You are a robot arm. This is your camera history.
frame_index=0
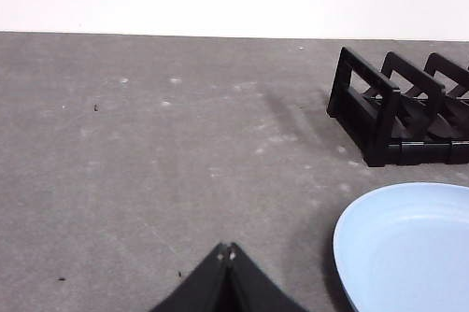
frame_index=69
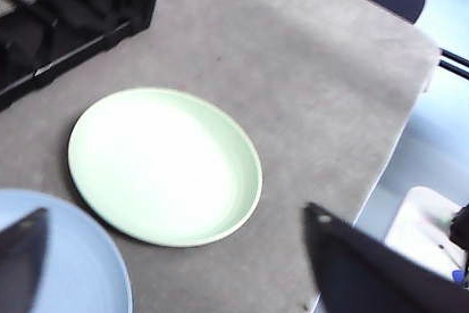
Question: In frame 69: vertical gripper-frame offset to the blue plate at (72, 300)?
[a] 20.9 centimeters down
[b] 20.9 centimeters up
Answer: a

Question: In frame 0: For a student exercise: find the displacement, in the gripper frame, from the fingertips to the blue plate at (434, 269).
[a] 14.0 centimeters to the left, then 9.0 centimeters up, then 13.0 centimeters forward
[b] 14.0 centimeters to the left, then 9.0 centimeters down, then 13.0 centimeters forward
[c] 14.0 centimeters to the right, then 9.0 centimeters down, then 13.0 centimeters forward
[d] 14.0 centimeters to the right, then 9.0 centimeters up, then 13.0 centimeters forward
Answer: c

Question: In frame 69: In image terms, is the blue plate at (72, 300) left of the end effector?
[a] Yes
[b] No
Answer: a

